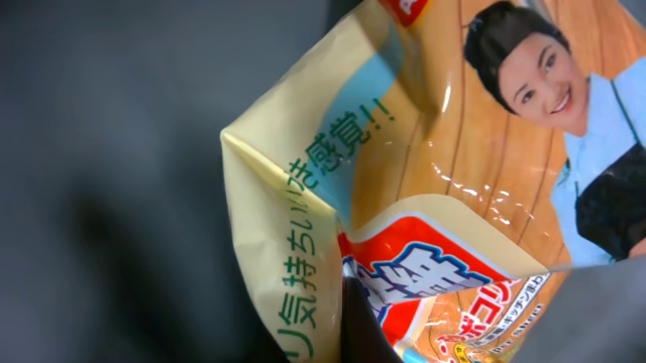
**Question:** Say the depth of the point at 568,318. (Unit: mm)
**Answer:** 153 mm.

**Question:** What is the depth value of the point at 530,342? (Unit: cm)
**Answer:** 15.0 cm.

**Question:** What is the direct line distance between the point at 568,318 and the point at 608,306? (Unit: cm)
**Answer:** 2.4 cm.

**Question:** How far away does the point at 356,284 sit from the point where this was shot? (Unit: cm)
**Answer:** 8.9 cm.

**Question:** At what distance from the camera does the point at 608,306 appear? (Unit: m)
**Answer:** 0.158 m.

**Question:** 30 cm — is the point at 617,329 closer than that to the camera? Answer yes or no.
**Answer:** Yes.

